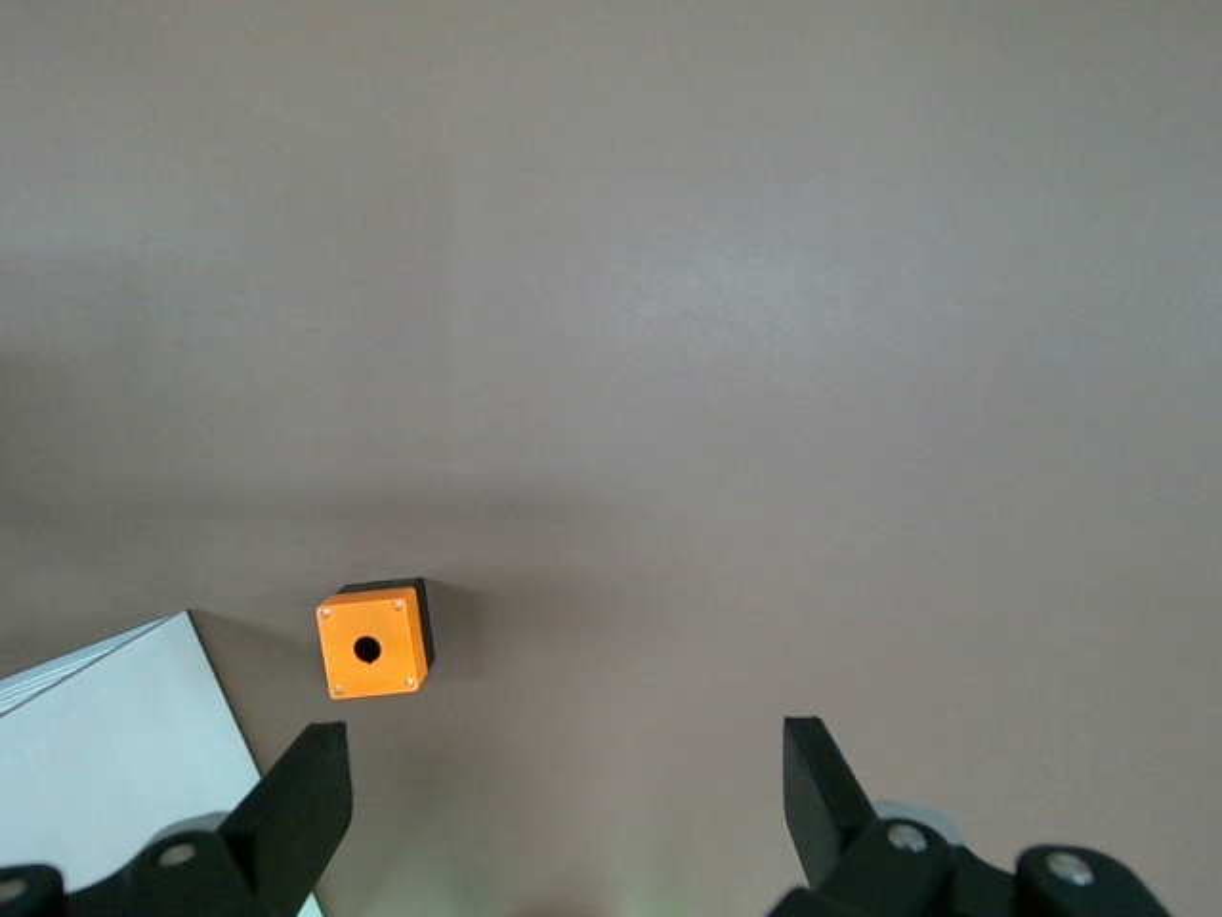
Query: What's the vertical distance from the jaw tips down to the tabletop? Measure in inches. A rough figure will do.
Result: The tips are 18 inches up.
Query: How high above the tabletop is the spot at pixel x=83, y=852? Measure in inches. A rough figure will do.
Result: Its height is 8 inches.
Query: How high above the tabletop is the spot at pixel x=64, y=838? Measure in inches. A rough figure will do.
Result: Its height is 8 inches.
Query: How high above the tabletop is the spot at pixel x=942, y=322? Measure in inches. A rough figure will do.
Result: Its height is 0 inches.
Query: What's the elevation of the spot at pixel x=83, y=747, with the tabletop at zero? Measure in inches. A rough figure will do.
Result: It's 7 inches up.
